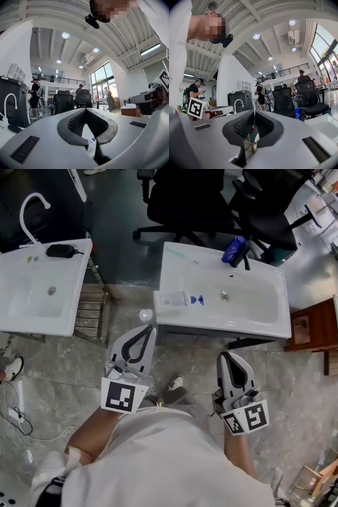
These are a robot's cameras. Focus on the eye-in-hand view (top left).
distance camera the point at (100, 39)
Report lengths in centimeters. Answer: ~130.2 cm
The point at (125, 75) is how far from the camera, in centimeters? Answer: ~319.9 cm
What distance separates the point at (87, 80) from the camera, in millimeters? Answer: ~6862 mm
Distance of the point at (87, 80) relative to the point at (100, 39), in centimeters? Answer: ~565.8 cm
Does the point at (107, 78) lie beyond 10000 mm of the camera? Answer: no
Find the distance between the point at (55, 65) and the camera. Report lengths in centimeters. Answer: ~497.7 cm
